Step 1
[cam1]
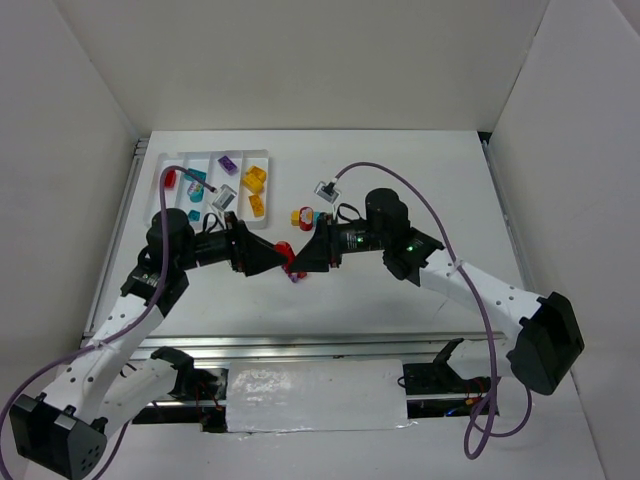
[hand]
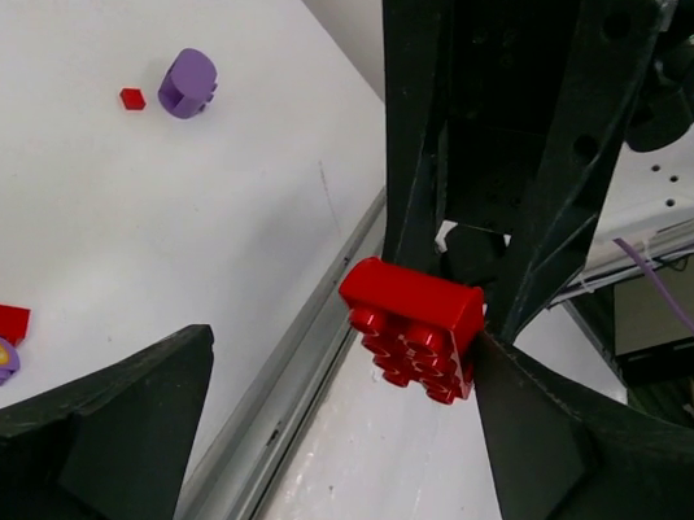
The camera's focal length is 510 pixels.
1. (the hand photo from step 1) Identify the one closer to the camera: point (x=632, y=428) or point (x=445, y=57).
Point (x=632, y=428) is nearer the lens.
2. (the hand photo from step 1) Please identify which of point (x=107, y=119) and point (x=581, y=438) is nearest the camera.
Pretty sure it's point (x=581, y=438).
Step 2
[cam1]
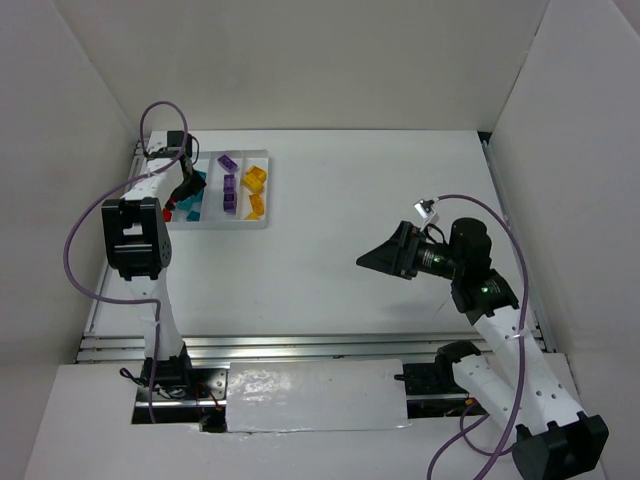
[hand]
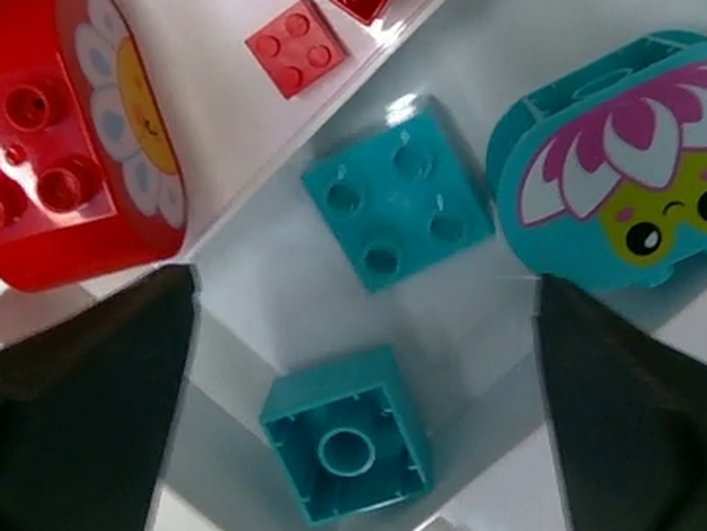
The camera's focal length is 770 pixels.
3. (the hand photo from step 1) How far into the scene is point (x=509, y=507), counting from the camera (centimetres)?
That's 11 centimeters.
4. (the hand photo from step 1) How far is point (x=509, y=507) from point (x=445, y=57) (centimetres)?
Close to 13 centimeters.
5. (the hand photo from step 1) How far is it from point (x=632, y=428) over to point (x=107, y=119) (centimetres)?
Just about 46 centimeters.
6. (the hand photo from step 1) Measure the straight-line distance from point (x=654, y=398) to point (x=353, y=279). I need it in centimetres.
Looks like 425 centimeters.
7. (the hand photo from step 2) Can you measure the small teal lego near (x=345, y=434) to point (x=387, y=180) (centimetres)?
I get 6 centimeters.
